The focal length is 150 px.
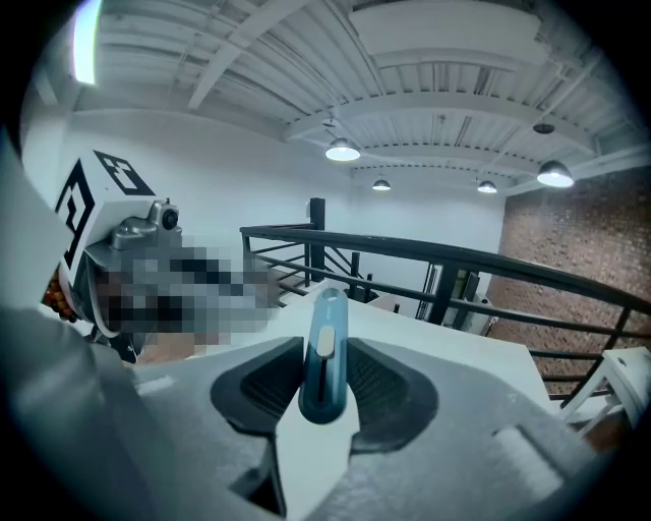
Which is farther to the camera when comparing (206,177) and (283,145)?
(283,145)

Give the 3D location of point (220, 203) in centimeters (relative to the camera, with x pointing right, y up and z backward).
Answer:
(-154.6, 85.3, -191.8)

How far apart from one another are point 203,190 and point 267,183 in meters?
1.089

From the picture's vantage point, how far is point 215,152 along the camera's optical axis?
5.335 ft

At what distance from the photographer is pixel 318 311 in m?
0.125

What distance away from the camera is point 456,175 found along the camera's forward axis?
337.2 centimetres

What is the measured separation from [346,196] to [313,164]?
1.717 m

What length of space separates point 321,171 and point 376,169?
6.846 feet

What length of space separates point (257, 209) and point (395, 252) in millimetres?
2506

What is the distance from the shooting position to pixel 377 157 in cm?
342.4

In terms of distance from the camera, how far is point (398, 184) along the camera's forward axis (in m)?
4.248

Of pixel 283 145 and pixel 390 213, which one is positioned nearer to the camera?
pixel 283 145

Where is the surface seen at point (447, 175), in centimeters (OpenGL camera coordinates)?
(357.5, 253.2, -350.2)

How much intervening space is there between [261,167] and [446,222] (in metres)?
4.986

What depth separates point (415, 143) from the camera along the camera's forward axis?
109.48 inches

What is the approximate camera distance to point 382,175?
4238mm

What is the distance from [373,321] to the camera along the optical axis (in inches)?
17.54

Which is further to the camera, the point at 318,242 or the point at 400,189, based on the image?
the point at 400,189

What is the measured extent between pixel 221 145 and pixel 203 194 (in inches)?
31.07

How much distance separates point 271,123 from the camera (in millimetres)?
2136

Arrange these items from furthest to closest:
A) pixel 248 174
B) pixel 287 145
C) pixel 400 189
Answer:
pixel 400 189 > pixel 287 145 > pixel 248 174

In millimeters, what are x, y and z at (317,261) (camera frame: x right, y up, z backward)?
(-111, 2, -2119)

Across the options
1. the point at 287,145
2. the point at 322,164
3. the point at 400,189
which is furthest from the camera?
the point at 400,189
